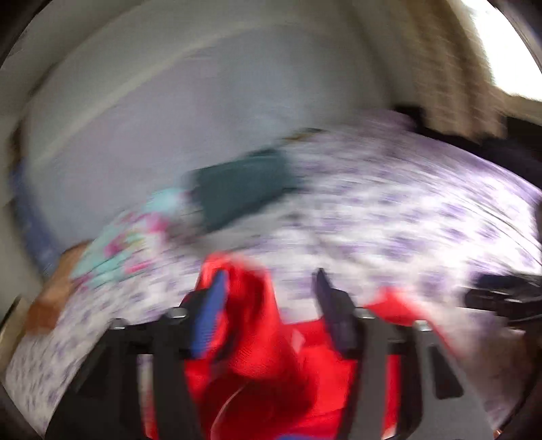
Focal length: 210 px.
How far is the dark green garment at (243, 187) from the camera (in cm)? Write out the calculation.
Physical size ≈ 21.3 cm
Edge pixels: (198, 202), (291, 172)
Size in pixels = sqrt((291 - 198)^2 + (202 - 172)^2) = 98 px
Depth = focal length * physical size / size in pixels = 210 * 21.3 / 98 = 45.6 cm
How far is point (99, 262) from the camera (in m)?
0.475
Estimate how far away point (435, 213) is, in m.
0.302
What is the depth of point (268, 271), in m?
0.344
